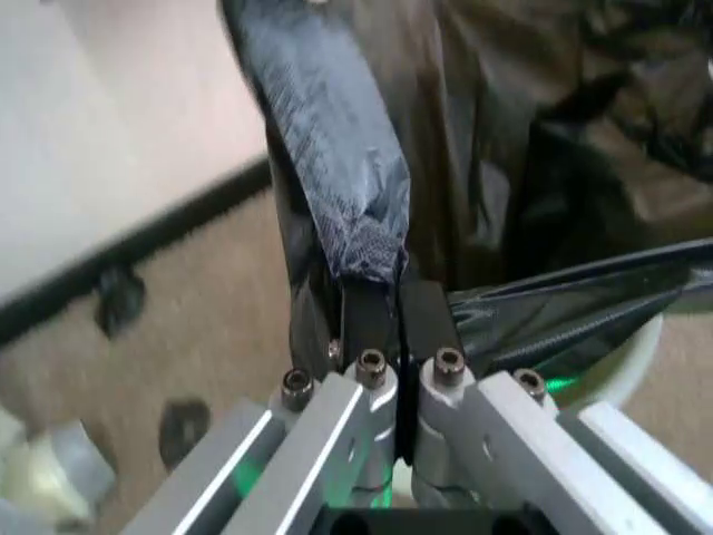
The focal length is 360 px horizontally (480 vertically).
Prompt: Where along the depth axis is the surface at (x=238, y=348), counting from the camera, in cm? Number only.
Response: 49

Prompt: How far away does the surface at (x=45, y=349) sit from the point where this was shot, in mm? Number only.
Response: 474

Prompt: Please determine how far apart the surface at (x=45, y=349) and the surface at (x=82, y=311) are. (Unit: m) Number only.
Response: 0.05

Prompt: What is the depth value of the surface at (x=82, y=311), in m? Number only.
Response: 0.50

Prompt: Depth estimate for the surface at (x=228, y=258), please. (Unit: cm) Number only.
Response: 55

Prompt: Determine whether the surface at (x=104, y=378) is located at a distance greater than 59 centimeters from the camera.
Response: No

